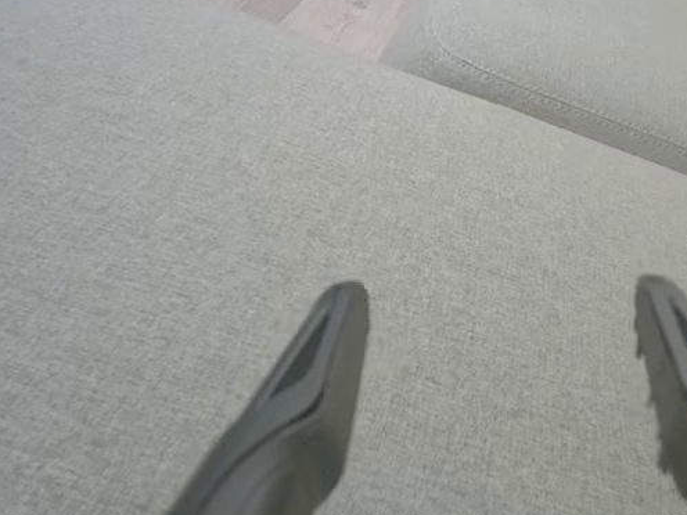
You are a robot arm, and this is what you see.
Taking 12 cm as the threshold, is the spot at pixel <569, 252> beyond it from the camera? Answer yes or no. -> yes
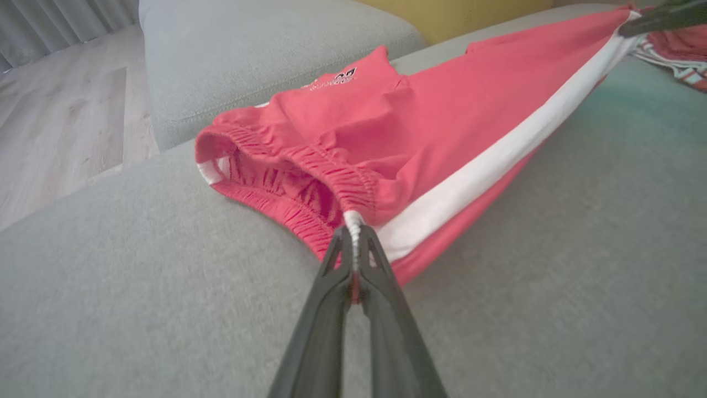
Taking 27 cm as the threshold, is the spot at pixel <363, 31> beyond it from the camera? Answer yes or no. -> yes
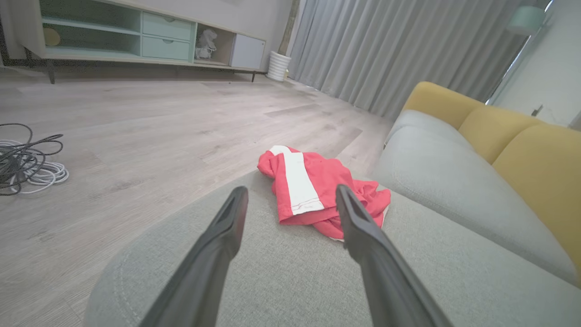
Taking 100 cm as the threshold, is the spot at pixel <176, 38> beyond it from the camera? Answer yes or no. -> yes
